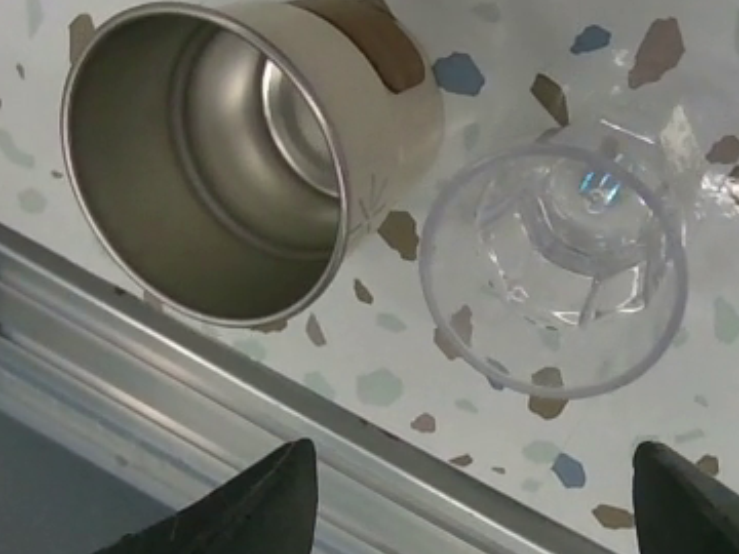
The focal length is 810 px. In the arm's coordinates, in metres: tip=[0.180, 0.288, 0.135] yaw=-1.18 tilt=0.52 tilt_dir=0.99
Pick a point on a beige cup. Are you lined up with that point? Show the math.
Beige cup: at (243, 138)
Where the gripper would land: (598, 255)
Offset right in the image ≈ -0.111 m
Offset up in the image ≈ 0.034 m
Image right, in the arm's axes = (cos(yaw), sin(yaw)) = (cos(-1.18), sin(-1.18)) = (0.381, -0.925)
Image up, in the arm's axes = (-sin(yaw), cos(yaw)) = (0.925, 0.381)
Move = offset right × image right + offset up × image up = -0.111 × (0.381, -0.925) + 0.034 × (0.925, 0.381) = (-0.011, 0.116) m
New position = tip + move = (0.180, 0.288) + (-0.011, 0.116) = (0.169, 0.404) m
Distance to move = √((-0.011)² + 0.116²) = 0.117 m
Lined up (within 0.02 m)? 0.117 ≥ 0.02, so no
